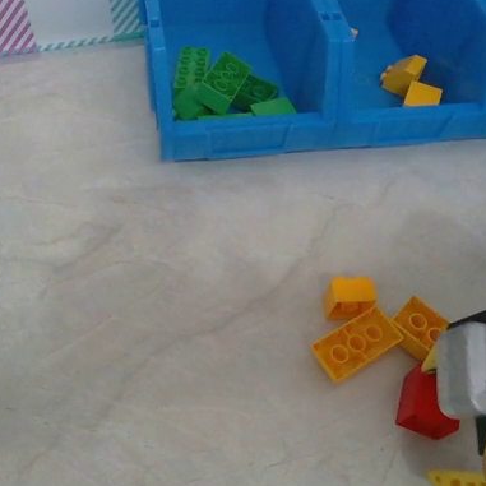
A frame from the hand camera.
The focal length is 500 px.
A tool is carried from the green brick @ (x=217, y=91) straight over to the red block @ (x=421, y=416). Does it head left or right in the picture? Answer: right
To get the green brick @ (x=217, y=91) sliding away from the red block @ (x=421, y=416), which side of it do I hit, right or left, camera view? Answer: right
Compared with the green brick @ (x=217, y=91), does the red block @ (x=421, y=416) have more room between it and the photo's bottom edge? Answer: no
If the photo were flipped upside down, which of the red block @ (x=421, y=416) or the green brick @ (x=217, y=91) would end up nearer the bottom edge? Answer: the green brick
